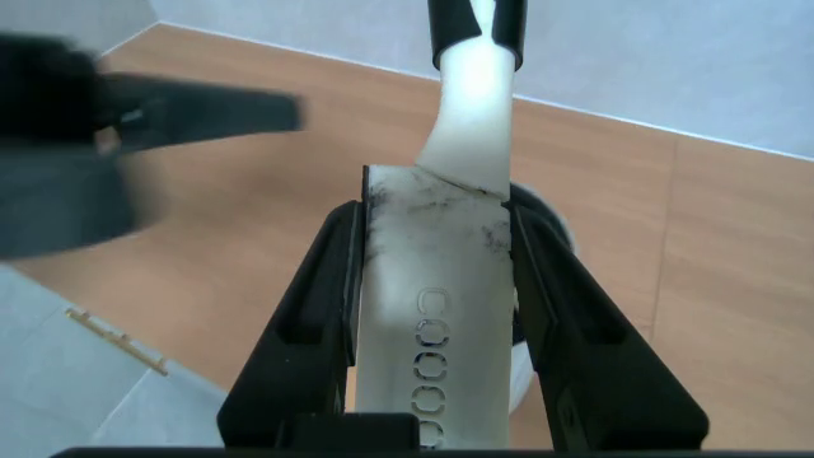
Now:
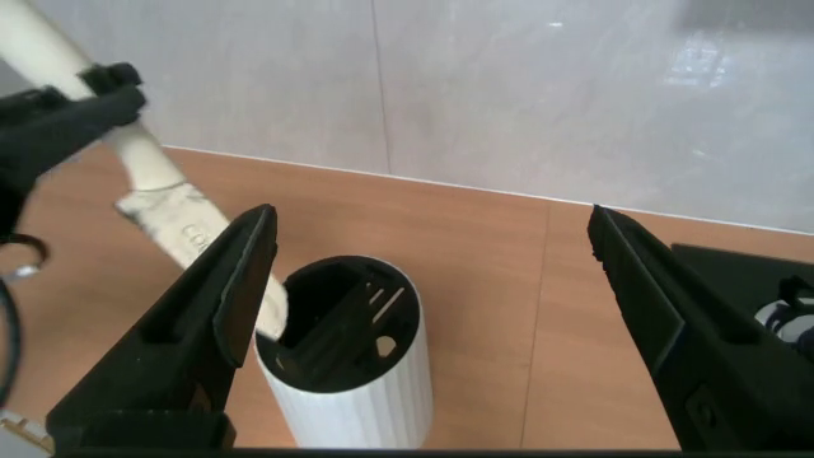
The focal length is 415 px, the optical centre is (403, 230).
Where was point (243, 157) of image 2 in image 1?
[309, 55]
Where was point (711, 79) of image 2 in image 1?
out of view
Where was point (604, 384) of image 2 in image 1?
[747, 362]
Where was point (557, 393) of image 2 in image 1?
[686, 365]
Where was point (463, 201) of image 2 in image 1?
[568, 125]
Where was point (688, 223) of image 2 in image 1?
out of view
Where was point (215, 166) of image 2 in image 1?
[277, 63]
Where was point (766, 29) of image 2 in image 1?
out of view
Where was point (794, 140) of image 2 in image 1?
out of view
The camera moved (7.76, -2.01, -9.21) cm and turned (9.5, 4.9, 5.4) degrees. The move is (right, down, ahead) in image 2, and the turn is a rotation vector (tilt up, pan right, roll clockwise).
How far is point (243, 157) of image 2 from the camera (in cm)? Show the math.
Match in image 1: (309, 55)
Lens distortion: small
With the camera's turn undone = (309, 55) rotated by (-9.5, -4.9, -5.4) degrees = (264, 139)
Disparity in x = 264 − 243 = 21 px
Pixels from centre = 264 − 403 = -139 px
Depth = (focal length × move right − pixels from centre × move ahead) / disparity = (415 × 7.76 − (-139) × (-9.21)) / 21 = (3220.4 − 1280.19) / 21 = 1940.21 / 21 = 92.4 cm
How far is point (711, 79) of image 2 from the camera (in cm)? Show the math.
Match in image 1: out of view, so can't triangulate
Estimated depth ≈ 53.3 cm
